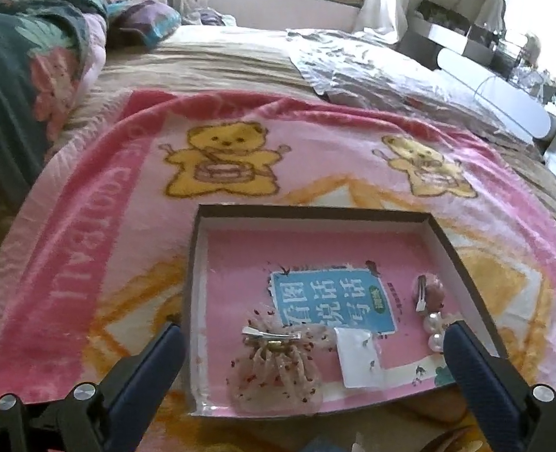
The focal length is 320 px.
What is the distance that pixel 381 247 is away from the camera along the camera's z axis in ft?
1.265

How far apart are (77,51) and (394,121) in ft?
2.165

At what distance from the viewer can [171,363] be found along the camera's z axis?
0.100 m

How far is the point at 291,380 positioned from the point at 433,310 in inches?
6.99

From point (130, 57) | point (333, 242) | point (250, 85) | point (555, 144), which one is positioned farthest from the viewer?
point (555, 144)

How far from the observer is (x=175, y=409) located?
22.0cm

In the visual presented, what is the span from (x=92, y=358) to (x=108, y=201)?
8.48 inches

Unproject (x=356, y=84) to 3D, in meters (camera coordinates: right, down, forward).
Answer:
(0.205, -0.390, 0.793)

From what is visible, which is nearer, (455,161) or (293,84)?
(455,161)

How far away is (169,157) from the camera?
1.539ft

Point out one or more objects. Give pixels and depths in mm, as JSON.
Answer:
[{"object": "small white earring card", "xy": [360, 357], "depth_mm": 260}, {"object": "pink plush hair clip", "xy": [432, 292], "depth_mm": 303}, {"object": "pink teddy-bear fleece blanket", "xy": [70, 272], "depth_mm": 300}, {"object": "pink printed floor", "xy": [309, 249], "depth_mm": 367}, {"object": "metal clip", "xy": [277, 365], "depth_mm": 222}]

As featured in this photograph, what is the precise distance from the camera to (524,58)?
148.0 cm

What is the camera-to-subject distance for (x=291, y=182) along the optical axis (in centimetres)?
45.8

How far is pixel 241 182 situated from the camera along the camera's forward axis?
0.445 m

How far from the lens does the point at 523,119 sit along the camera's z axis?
4.387 feet

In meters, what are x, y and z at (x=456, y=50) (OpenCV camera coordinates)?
(1.236, -1.287, 1.773)

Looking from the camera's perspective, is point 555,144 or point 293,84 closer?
point 293,84

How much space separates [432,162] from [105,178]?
0.588m
